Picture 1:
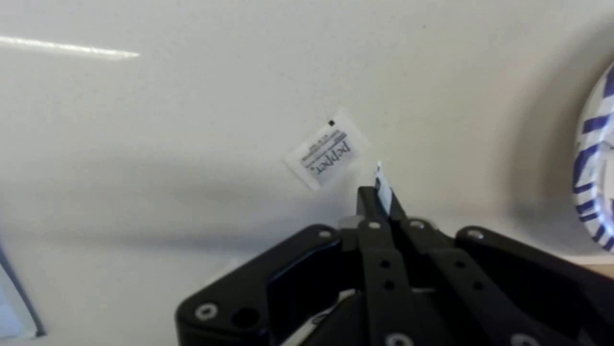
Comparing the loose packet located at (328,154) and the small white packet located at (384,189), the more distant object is the loose packet.
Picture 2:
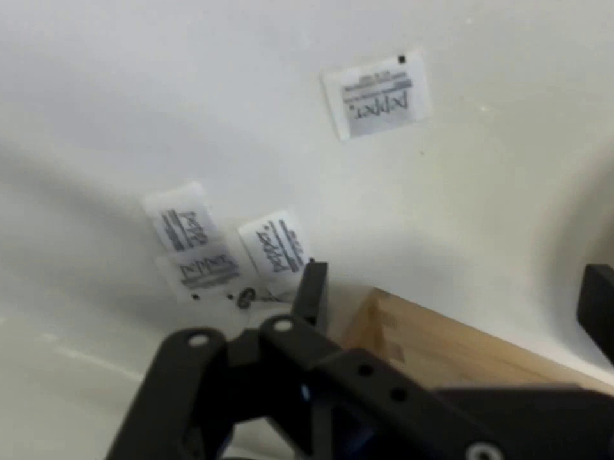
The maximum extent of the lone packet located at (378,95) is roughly 0.04 metres.
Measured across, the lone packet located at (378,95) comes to 0.03 metres.
